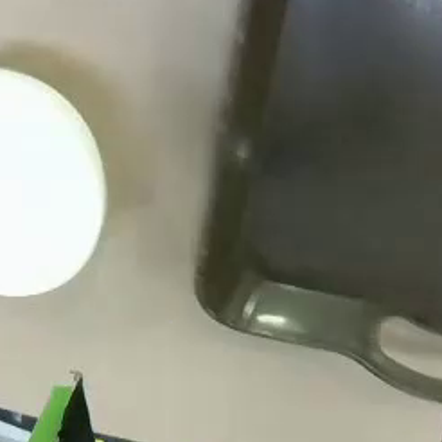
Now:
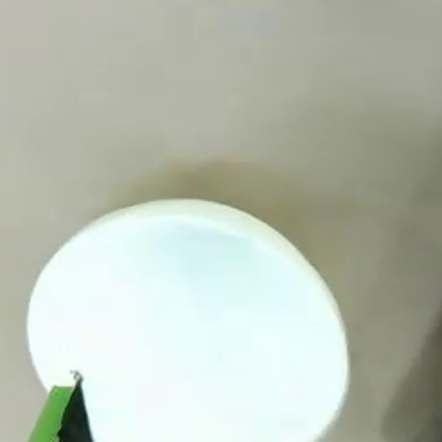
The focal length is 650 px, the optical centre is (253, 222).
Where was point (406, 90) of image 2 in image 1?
out of view
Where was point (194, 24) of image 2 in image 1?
out of view
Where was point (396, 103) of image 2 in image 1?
out of view
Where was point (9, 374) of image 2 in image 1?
out of view
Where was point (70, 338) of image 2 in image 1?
out of view
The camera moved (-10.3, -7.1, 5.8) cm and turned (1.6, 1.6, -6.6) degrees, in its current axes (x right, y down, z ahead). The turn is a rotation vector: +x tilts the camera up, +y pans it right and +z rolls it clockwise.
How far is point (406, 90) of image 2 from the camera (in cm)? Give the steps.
Match in image 1: out of view, so can't triangulate
Depth ≈ 21.7 cm
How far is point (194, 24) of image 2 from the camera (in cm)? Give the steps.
Match in image 1: out of view, so can't triangulate
Depth ≈ 21.6 cm
